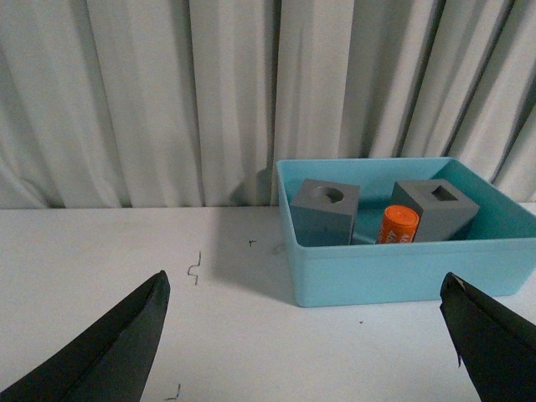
Would the gripper still be short of the box at (385, 271) after advancing 500mm in the direction it points?
(1) Yes
(2) No
2
Right or left: which way to slide the gripper toward the box at (385, 271)?
(1) left
(2) right
2
